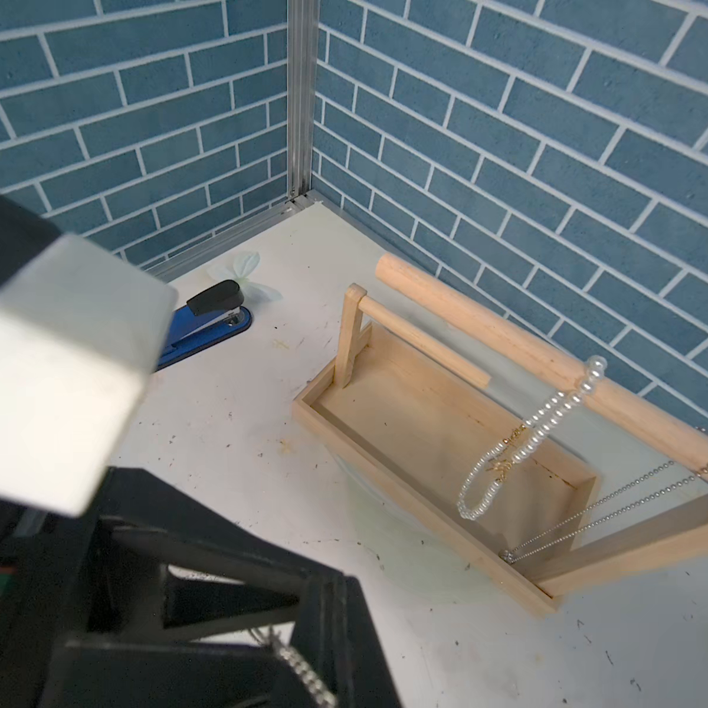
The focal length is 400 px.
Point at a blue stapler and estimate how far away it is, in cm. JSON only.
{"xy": [214, 315], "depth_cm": 48.4}
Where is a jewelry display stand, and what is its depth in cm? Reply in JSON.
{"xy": [395, 406], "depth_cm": 48.5}
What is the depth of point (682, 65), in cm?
33.9
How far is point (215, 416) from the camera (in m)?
0.454
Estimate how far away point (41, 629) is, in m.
0.084
